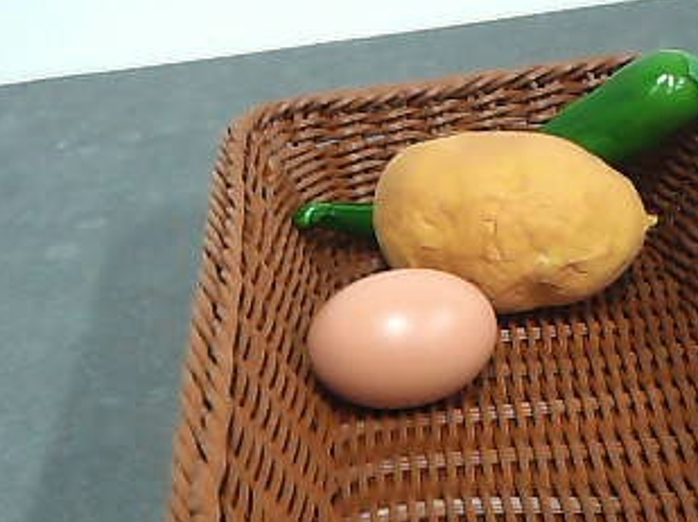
| farther from viewpoint the orange fruit at (509,215) vs pixel (172,7) | pixel (172,7) |
| farther from viewpoint pixel (145,502) vs pixel (156,68) | pixel (156,68) |
| farther from viewpoint pixel (317,254) vs pixel (32,114) | pixel (32,114) |
| farther from viewpoint pixel (443,89) vs pixel (606,263) | pixel (443,89) |
